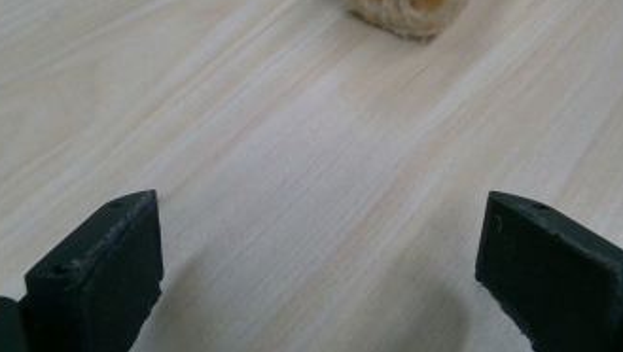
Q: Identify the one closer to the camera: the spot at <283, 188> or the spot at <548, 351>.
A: spot at <548, 351>
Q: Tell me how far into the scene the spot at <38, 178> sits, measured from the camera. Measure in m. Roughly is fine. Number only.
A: 0.12
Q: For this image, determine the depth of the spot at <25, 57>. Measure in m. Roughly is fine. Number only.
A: 0.14
